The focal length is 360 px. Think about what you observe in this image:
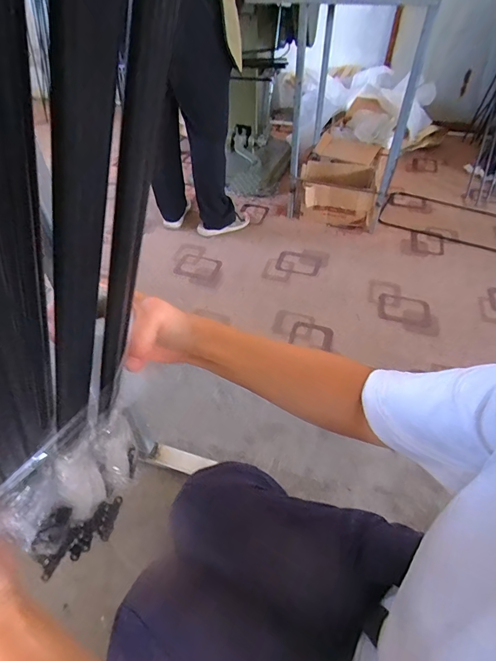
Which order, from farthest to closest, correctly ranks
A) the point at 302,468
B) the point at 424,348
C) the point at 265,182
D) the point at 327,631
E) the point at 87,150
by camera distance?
the point at 265,182, the point at 424,348, the point at 302,468, the point at 327,631, the point at 87,150

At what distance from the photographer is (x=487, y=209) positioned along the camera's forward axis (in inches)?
65.13

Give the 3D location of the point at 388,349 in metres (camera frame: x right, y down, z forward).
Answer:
(0.452, 0.062, 1.153)

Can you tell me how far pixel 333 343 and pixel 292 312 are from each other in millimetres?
198

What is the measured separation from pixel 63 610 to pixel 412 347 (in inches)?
43.76

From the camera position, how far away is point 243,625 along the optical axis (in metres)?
0.391

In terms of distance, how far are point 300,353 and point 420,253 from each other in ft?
4.423

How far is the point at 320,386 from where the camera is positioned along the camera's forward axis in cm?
34.7

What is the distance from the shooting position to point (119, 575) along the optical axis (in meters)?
0.759

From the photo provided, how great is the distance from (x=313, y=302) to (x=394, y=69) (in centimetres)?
171.5

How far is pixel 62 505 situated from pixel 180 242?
143.9cm

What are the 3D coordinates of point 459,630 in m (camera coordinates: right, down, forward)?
(0.119, 0.170, 0.203)

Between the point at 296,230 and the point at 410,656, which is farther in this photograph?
the point at 296,230

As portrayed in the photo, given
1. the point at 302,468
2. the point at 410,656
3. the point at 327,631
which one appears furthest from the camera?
the point at 302,468

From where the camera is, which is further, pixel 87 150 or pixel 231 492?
pixel 231 492

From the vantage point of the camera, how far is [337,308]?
1.254m

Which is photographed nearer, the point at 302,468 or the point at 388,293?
the point at 302,468

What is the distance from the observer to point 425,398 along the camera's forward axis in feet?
0.955

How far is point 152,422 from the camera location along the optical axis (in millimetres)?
944

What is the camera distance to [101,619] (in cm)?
70.8

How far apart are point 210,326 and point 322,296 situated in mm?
1006

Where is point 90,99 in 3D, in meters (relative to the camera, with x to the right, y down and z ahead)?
(-0.110, -0.162, 0.251)

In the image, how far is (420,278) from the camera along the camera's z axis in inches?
57.00
